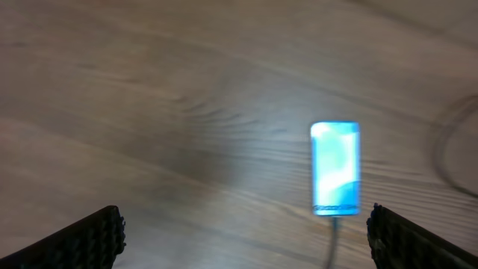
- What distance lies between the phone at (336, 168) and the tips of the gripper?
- 0.352 meters
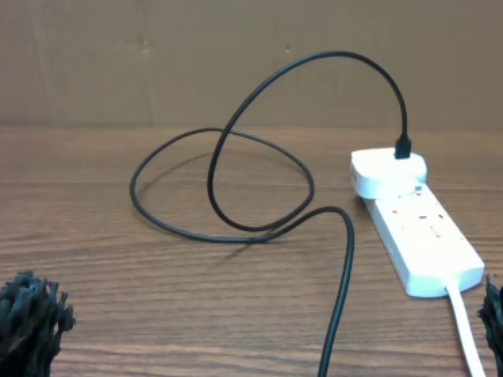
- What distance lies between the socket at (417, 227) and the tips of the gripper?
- 0.311 meters
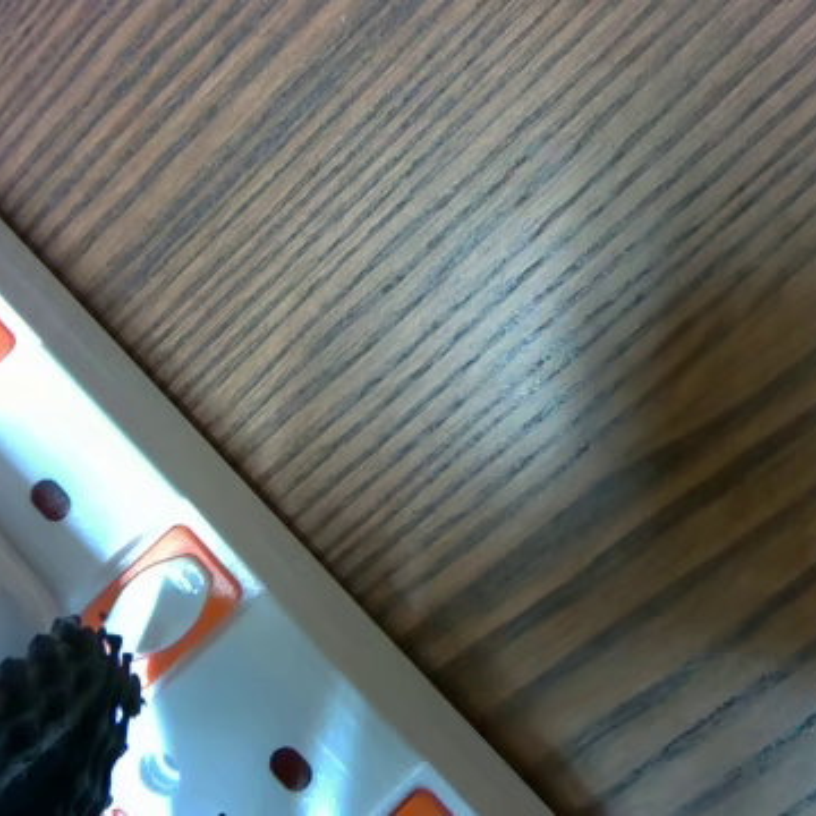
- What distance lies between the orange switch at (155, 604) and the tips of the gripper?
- 0.055 meters
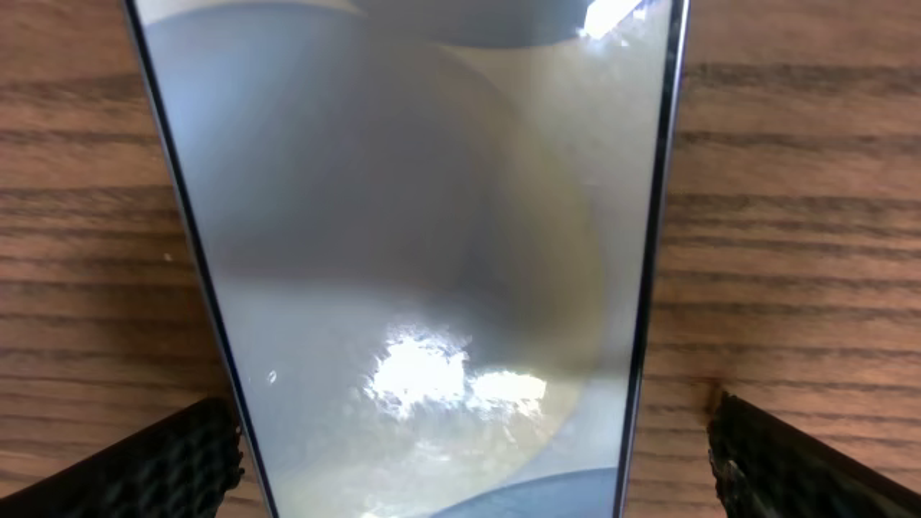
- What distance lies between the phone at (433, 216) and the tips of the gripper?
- 0.044 meters
